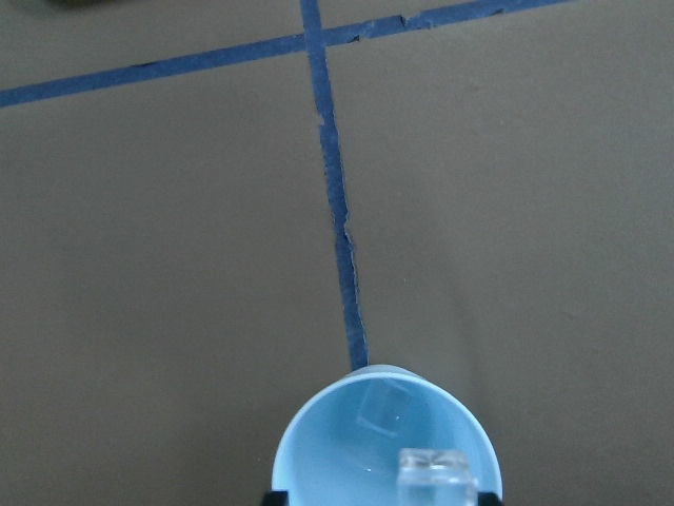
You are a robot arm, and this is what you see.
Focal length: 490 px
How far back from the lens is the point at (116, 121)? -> about 0.270 m
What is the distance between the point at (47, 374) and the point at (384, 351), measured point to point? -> about 0.182 m
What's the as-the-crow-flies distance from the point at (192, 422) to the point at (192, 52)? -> about 0.200 m
